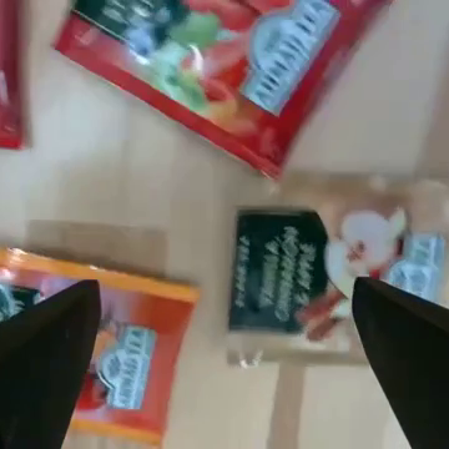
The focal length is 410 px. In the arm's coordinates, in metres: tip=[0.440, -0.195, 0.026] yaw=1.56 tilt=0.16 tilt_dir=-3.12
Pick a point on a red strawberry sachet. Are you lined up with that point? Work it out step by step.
Red strawberry sachet: pixel (227, 61)
Going straight down, the gripper lands at: (222, 270)
Gap right in the image ≈ -0.001 m
Gap up in the image ≈ 0.064 m
Image right, in the arm's axes = (cos(yaw), sin(yaw)) = (cos(1.56), sin(1.56)) = (0.011, 1.000)
Image up, in the arm's axes = (-sin(yaw), cos(yaw)) = (-1.000, 0.011)
Move = gap right · image right + gap up · image up = -0.001 · (0.011, 1.000) + 0.064 · (-1.000, 0.011) = (-0.064, 0.000) m
Target = tip + move = (0.440, -0.195) + (-0.064, 0.000) = (0.376, -0.195) m
Distance to move = √((-0.064)² + 0.000²) = 0.064 m
Lined up (within 0.02 m)? 0.064 ≥ 0.02, so no
